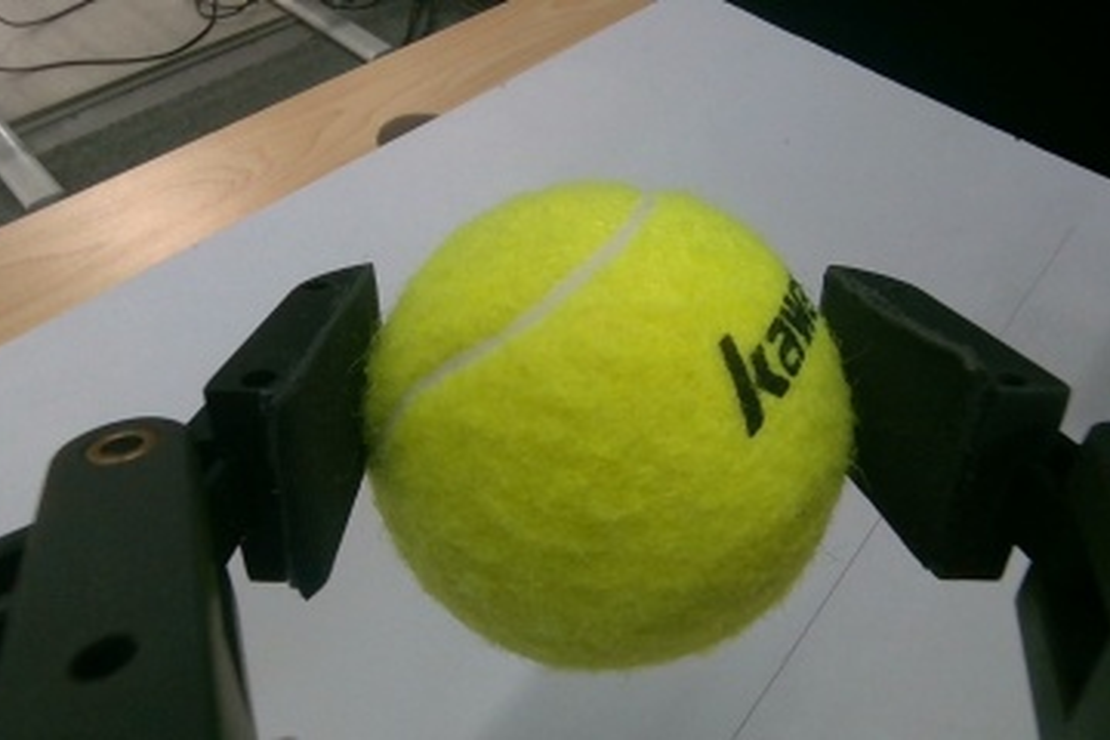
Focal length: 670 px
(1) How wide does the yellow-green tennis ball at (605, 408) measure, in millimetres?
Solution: 66 mm
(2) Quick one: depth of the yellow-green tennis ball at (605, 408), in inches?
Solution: 3.0 in
